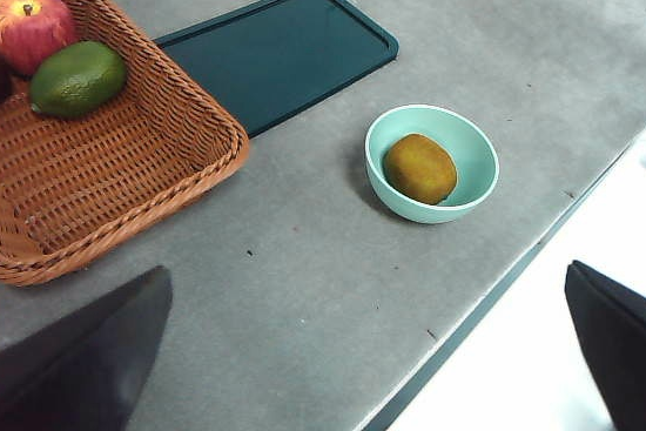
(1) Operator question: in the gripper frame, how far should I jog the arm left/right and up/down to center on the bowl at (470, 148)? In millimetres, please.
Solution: right 93 mm, down 105 mm
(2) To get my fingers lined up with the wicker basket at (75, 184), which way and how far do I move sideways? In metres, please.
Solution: left 0.238 m
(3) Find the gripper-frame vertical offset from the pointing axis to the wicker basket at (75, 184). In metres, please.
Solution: down 0.106 m
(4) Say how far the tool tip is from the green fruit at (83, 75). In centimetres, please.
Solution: 41.2 cm
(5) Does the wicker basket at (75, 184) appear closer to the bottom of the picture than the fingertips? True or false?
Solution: false
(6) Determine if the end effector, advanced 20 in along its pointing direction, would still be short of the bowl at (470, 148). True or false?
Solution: false
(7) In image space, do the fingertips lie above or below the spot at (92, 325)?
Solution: above
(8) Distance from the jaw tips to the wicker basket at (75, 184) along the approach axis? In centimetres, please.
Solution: 28.8 cm
